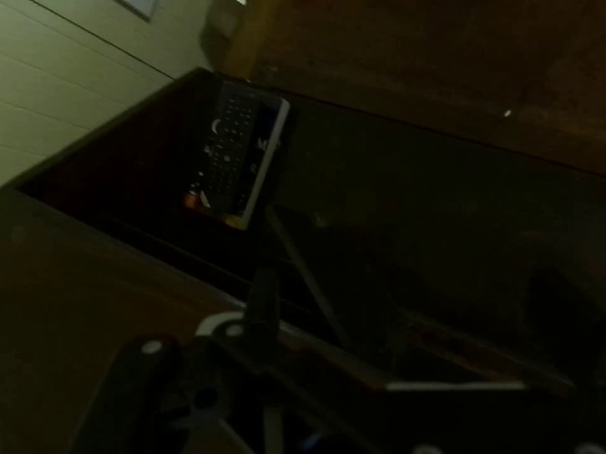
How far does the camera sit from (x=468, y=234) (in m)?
0.549

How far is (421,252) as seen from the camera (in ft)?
1.869

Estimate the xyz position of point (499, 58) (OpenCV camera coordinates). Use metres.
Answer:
(0.235, -0.202, 0.547)

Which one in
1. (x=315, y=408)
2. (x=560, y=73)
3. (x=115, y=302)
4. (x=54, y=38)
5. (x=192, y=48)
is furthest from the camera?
(x=192, y=48)

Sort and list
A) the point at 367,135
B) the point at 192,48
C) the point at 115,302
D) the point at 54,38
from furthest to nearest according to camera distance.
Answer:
the point at 192,48, the point at 54,38, the point at 367,135, the point at 115,302

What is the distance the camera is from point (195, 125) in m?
0.670

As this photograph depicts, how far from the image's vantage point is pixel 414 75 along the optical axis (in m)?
0.588

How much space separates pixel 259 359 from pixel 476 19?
0.583 metres

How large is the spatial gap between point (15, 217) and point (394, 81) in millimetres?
461

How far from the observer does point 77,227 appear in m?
0.448

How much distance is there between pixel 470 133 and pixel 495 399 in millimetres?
519

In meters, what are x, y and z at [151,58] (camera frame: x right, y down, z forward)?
(-0.311, -0.347, 0.965)

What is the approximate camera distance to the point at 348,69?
2.046ft

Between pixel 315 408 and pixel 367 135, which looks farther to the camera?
pixel 367 135

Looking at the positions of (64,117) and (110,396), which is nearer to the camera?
(110,396)

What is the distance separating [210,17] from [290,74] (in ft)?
1.727

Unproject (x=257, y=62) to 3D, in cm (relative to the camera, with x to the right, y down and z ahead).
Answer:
(-6.6, -24.1, 68.1)

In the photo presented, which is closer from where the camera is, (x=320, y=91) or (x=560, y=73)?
(x=560, y=73)

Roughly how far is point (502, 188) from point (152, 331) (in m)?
0.411

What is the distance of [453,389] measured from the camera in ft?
0.291

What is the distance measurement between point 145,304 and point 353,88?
0.387m

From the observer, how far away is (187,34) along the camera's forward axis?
103.0 cm

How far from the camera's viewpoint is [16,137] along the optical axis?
792mm
